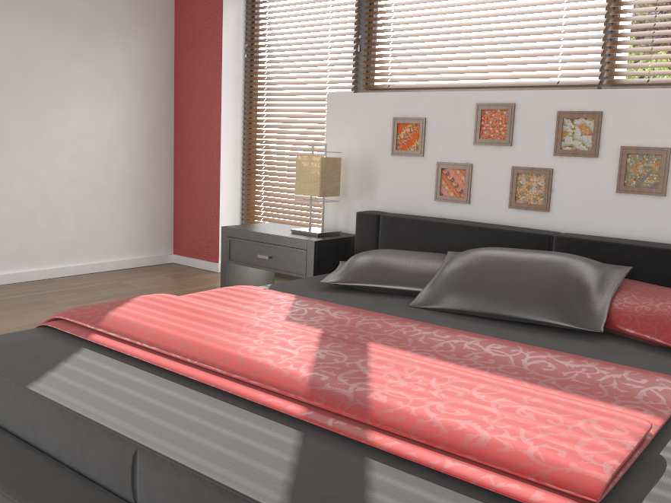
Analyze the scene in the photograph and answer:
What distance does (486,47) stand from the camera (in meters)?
3.58

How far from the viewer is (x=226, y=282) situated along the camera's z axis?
12.7 ft

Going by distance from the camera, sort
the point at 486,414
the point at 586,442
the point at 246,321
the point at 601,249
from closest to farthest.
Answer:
the point at 586,442
the point at 486,414
the point at 246,321
the point at 601,249

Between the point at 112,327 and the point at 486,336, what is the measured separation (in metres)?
1.11

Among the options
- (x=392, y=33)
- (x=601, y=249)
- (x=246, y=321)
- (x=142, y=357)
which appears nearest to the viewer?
(x=142, y=357)

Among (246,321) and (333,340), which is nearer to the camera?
(333,340)

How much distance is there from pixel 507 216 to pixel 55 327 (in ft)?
6.86

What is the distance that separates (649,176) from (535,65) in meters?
0.93

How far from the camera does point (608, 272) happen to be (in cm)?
242

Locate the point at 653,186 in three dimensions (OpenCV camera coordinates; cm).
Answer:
(134, -28, 281)

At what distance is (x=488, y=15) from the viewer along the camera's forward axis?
11.5ft

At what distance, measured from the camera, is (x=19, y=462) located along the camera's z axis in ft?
4.88

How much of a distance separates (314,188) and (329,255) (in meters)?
0.37

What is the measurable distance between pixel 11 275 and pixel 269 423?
3.20 meters

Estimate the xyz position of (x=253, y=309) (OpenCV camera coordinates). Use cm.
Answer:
(-28, 20, 232)

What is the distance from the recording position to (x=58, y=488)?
1.38 m

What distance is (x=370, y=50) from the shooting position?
3971 mm

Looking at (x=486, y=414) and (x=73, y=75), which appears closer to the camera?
(x=486, y=414)

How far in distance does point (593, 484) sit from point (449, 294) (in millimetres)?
1380

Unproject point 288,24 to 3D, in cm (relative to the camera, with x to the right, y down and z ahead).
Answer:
(-31, -148, 443)

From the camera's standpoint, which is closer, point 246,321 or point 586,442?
point 586,442

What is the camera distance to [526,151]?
3146 millimetres

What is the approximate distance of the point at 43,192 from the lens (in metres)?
4.20
